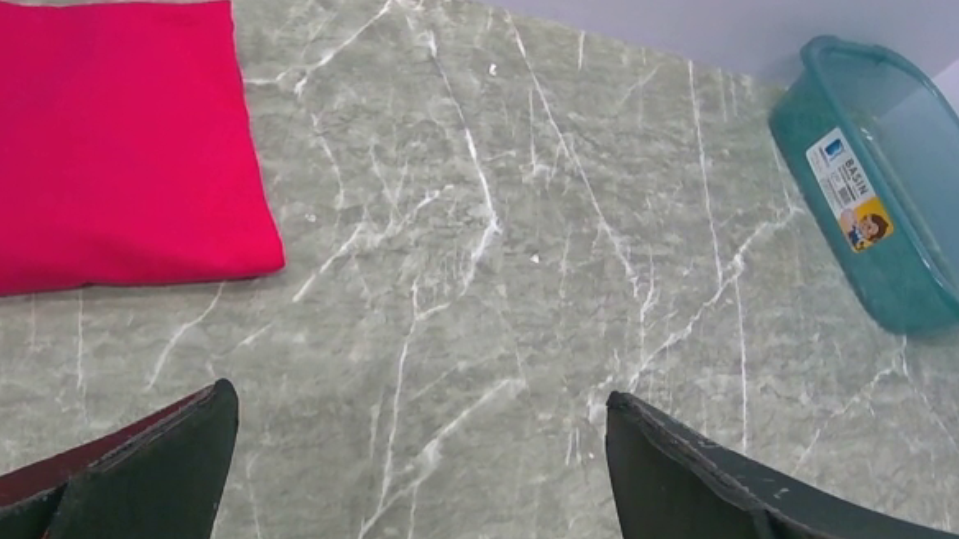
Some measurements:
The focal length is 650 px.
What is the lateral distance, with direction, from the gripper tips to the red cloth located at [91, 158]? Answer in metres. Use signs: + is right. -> -0.214
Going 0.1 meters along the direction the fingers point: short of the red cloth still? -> yes
